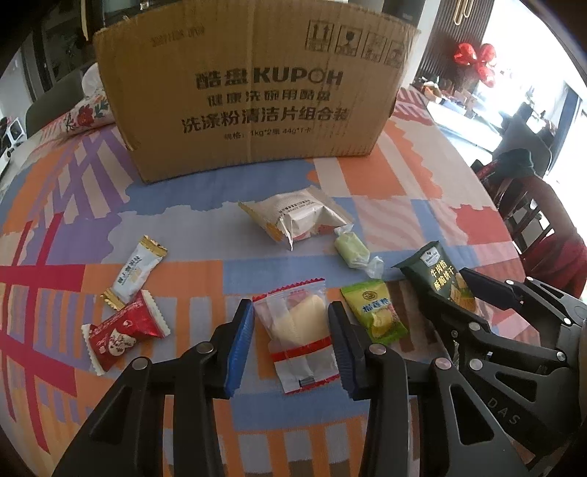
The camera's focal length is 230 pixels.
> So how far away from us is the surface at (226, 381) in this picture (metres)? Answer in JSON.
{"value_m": 0.06}
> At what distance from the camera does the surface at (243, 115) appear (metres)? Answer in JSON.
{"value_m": 0.14}
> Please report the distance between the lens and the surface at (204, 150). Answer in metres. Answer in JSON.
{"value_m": 0.16}
